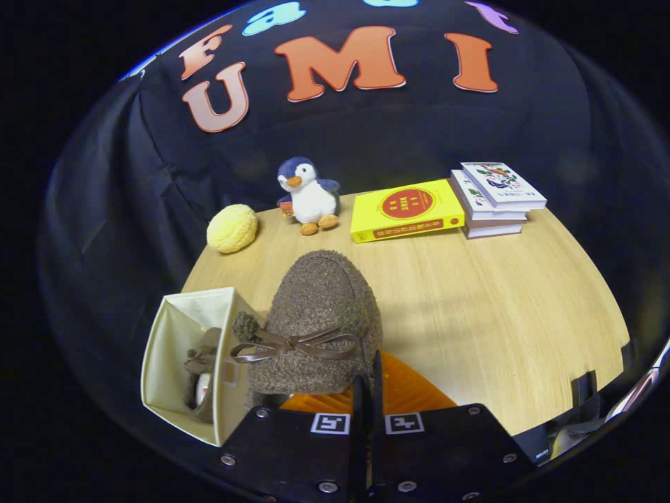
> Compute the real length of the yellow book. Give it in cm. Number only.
26.8
